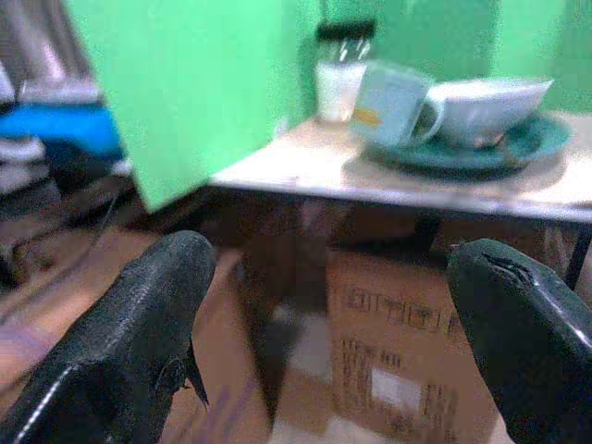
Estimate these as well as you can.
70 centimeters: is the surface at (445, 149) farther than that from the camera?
No.
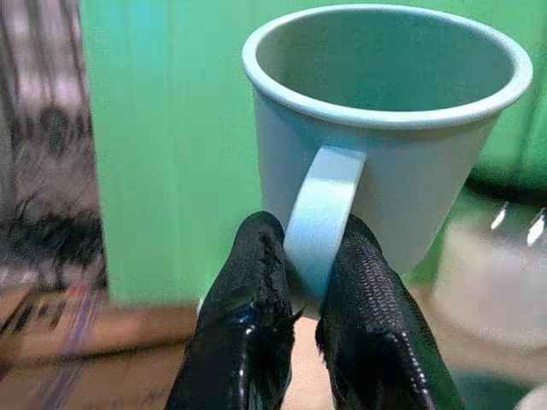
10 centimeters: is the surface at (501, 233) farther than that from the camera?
Yes.
